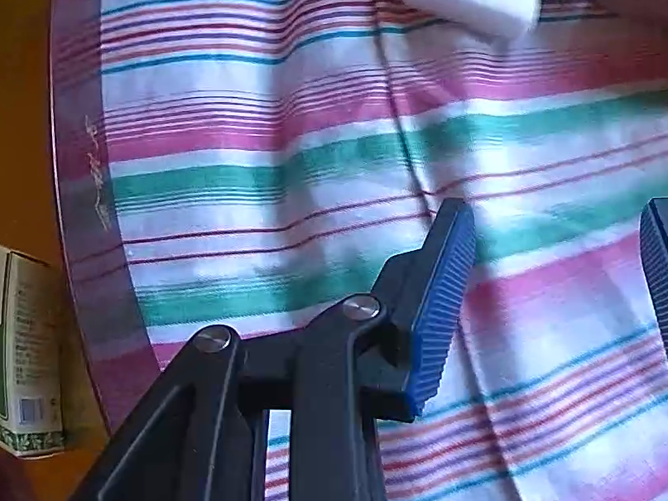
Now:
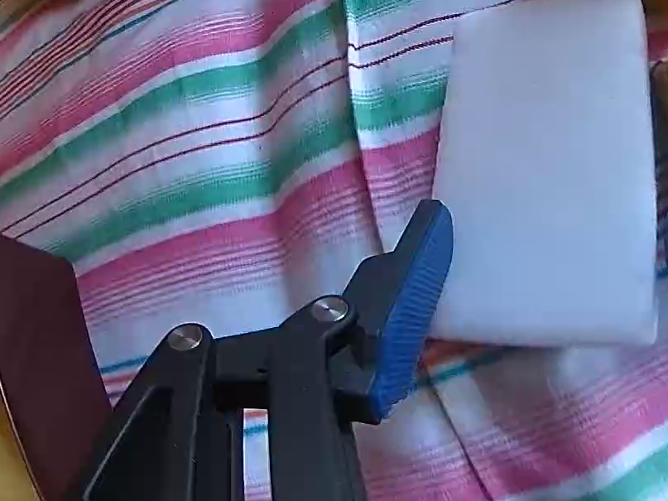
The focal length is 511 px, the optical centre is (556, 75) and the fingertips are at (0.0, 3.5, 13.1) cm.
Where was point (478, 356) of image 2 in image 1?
[415, 24]
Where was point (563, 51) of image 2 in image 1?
out of view
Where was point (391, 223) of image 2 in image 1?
out of view
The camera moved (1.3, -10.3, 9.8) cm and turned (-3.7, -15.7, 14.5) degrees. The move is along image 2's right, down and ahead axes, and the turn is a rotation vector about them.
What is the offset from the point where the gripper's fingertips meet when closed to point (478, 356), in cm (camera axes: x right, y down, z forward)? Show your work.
Match in image 1: (415, 24)
Lens distortion: too large to triangulate
Estimated depth ≈ 12.0 cm
Right of the camera ≈ -2.1 cm
Down from the camera ≈ 7.5 cm
From the fingertips = (right, down, depth) - fingertips = (-2.1, 7.5, 12.0) - (0.0, 3.5, 13.1) = (-2.1, 4.0, -1.1) cm
Would closing now pinch that exact spot? no
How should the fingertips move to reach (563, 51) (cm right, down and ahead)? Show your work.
Match in image 1: out of view, so can't triangulate
Estimated depth ≈ 14.3 cm
Right of the camera = (x - centre x) * depth / focal length = (563 - 556) * 14.3 / 511 = 0.2 cm
Down from the camera = (y - centre y) * depth / focal length = (51 - 75) * 14.3 / 511 = -0.7 cm
From the fingertips = (right, down, depth) - fingertips = (0.2, -0.7, 14.3) - (0.0, 3.5, 13.1) = (0.2, -4.2, 1.2) cm
Would closing now pinch that exact spot? no
